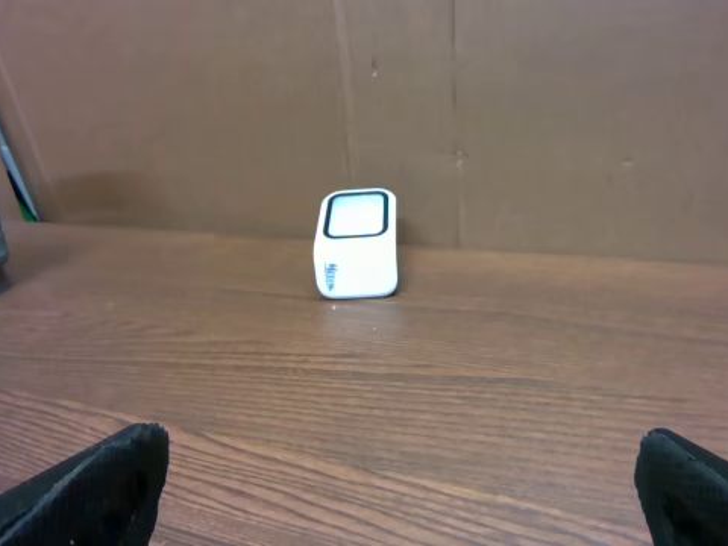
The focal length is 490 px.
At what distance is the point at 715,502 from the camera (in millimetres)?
68

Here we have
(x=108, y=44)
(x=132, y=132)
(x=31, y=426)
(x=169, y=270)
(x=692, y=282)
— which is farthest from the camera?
(x=132, y=132)

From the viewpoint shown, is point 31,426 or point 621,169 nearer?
point 31,426

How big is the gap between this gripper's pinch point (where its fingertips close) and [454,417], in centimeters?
28.1

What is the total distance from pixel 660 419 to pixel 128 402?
41.5 cm

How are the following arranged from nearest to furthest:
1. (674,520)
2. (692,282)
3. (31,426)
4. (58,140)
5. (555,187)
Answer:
(674,520), (31,426), (692,282), (555,187), (58,140)

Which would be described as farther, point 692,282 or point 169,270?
point 169,270

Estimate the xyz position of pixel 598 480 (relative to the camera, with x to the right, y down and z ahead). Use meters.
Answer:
(0.146, 0.129, 0.293)

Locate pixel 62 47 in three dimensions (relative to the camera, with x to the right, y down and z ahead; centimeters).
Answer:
(-45.2, -34.0, 77.4)

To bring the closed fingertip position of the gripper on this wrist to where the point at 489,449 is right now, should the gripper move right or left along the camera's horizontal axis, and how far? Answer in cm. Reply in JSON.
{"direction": "right", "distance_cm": 7.8}

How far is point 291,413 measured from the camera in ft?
1.270

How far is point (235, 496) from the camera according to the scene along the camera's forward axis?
1.053ft

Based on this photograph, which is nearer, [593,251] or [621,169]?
[621,169]

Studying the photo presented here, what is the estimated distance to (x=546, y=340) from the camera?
432 millimetres

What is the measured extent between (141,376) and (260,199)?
35.9 centimetres

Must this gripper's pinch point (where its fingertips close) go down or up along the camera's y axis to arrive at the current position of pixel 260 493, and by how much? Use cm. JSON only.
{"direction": "down", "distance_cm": 10.7}

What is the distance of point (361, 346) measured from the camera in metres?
0.459

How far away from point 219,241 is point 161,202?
15.6 centimetres

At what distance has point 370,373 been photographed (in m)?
0.419

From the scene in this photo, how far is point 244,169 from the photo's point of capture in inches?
28.93

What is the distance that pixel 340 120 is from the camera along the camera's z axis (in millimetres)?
639

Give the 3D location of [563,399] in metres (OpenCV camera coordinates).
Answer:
(0.151, 0.096, 0.361)

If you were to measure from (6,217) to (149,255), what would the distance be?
18.79 inches

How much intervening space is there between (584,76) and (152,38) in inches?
22.61

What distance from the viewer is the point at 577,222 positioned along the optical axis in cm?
57.2

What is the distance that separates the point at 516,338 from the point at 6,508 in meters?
0.419

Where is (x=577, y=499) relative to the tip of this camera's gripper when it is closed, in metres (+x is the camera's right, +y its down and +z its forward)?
(0.120, 0.101, 0.189)
